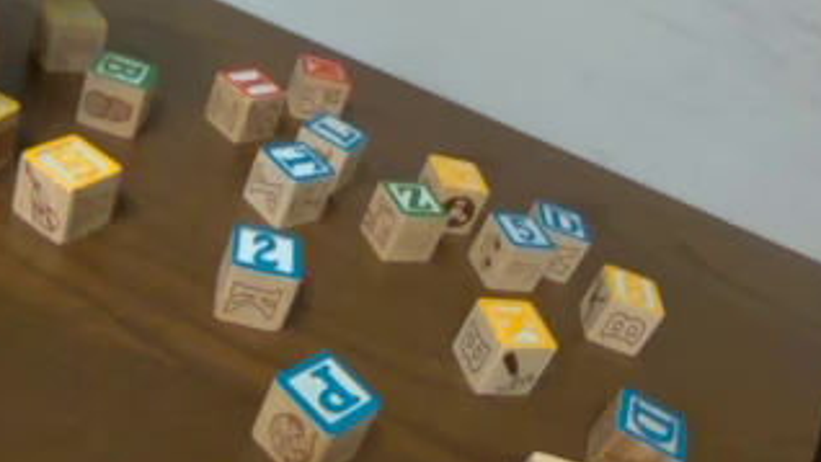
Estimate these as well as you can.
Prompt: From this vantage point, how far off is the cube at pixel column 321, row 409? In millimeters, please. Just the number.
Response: 289

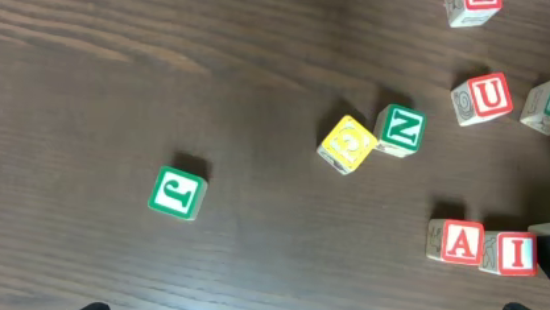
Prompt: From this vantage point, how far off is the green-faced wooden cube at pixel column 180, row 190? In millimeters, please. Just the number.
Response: 291

